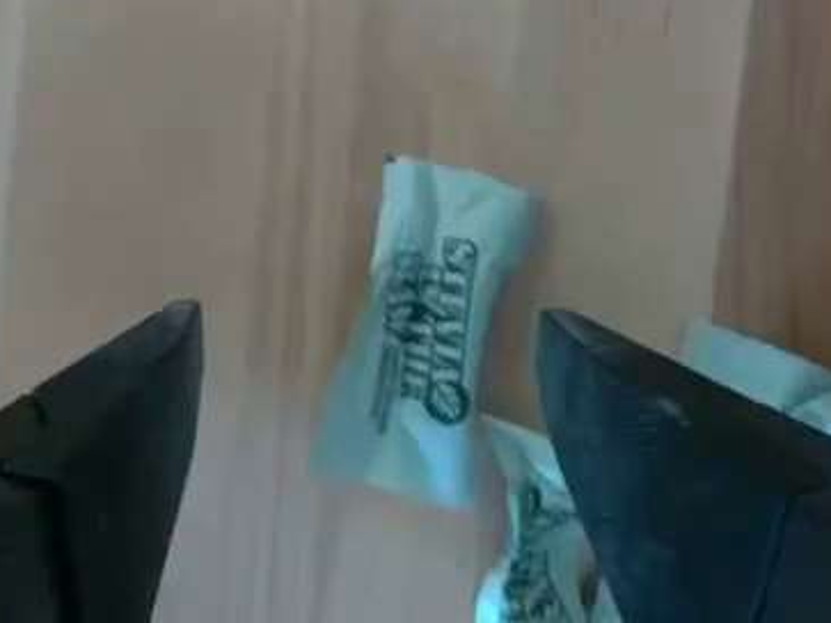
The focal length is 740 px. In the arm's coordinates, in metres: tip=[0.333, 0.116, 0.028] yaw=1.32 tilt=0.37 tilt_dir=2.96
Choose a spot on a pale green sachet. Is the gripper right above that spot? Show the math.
Pale green sachet: at (454, 230)
Going straight down, the gripper lands at: (374, 325)
Gap right in the picture ≈ 0.014 m
Gap up in the picture ≈ 0.018 m
Picture right, in the arm's axes = (cos(yaw), sin(yaw)) = (cos(1.32), sin(1.32)) = (0.248, 0.969)
Picture up, in the arm's axes = (-sin(yaw), cos(yaw)) = (-0.969, 0.248)
Move = gap right × picture right + gap up × picture up = 0.014 × (0.248, 0.969) + 0.018 × (-0.969, 0.248) = (-0.014, 0.018) m
Target = tip + move = (0.333, 0.116) + (-0.014, 0.018) = (0.319, 0.134) m
Distance to move = √((-0.014)² + 0.018²) = 0.023 m
Lined up (within 0.02 m)? 0.023 ≥ 0.02, so no
